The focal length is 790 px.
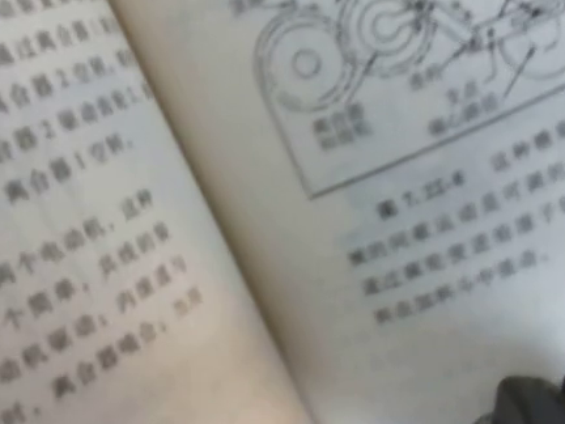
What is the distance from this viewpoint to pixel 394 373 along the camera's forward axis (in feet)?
0.467

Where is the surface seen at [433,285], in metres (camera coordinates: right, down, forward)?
(0.027, 0.013, 0.140)

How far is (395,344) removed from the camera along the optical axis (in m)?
0.141

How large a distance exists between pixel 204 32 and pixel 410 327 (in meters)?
0.062

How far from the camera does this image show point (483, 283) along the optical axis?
14.1cm

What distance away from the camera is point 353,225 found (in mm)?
139

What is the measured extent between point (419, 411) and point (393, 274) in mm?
26

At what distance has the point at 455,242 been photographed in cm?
14.0

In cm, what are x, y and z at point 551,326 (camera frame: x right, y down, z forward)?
(4.7, 2.0, 14.1)

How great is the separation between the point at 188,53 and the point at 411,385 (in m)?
0.070

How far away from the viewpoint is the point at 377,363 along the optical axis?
142mm

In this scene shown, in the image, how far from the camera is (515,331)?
141mm

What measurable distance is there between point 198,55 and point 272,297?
4.5 centimetres

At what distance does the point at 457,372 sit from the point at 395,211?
3.1 cm

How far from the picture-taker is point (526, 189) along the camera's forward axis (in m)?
0.139

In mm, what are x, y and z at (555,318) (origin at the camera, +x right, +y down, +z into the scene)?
(48, 19, 141)

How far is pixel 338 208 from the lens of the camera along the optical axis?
13.8cm
